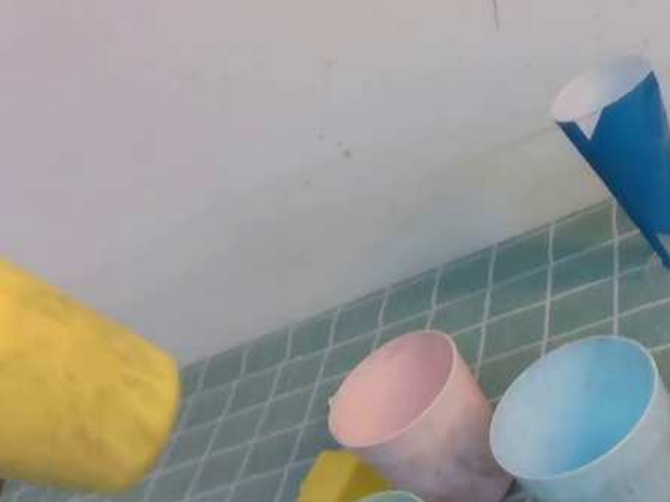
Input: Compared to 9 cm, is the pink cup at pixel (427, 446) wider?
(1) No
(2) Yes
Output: 1
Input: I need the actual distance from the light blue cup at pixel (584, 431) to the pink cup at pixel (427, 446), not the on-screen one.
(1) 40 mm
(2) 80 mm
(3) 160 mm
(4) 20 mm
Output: 2
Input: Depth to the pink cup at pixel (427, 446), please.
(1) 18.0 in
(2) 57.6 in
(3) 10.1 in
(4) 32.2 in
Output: 1
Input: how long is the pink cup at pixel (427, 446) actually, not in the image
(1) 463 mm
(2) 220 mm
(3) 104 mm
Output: 3
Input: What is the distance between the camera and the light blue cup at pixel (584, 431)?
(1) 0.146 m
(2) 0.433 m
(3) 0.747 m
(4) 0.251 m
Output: 2
